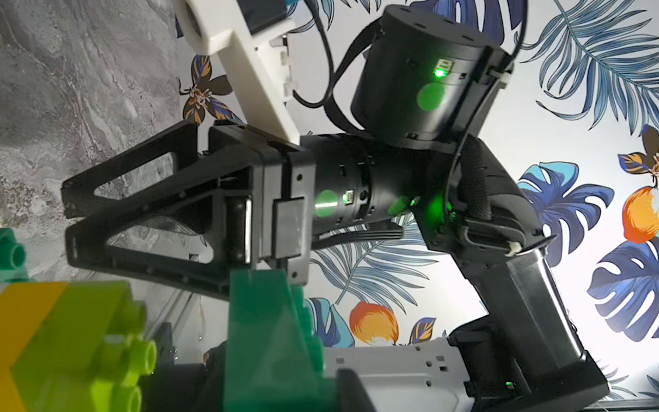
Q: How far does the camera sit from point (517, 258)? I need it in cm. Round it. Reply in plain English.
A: From the lens, point (517, 258) is about 30 centimetres away.
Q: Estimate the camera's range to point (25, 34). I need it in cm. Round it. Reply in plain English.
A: Point (25, 34) sits 22 centimetres from the camera.
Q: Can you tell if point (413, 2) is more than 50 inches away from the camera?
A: No
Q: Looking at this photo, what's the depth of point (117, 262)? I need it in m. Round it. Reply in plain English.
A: Looking through the camera, point (117, 262) is about 0.17 metres away.
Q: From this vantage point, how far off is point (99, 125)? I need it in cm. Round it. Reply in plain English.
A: In camera coordinates, point (99, 125) has a depth of 32 centimetres.
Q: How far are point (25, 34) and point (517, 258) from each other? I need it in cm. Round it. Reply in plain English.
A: The segment joining point (25, 34) and point (517, 258) has a length of 36 centimetres.
